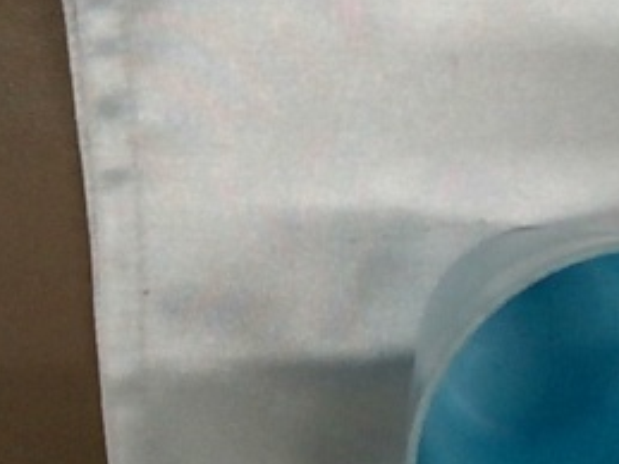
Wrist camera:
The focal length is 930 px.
**Question:** How much distance separates the camera from pixel (481, 104)?
Options: 0.393 m | 0.069 m | 0.221 m | 0.124 m
**Answer:** 0.221 m

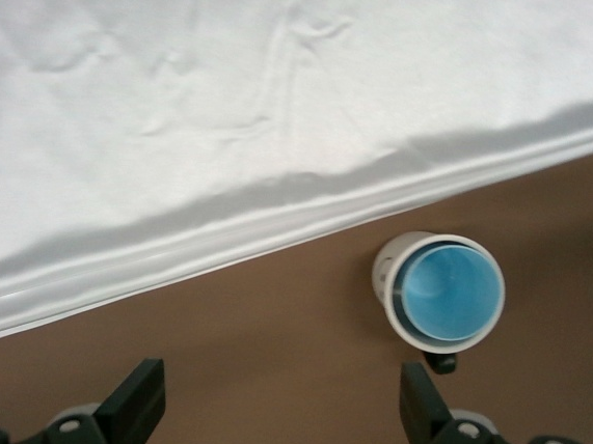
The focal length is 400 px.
**Question:** How much distance separates the camera from pixel (222, 106)?
Options: 0.041 m | 0.385 m | 0.087 m | 0.183 m
**Answer:** 0.385 m

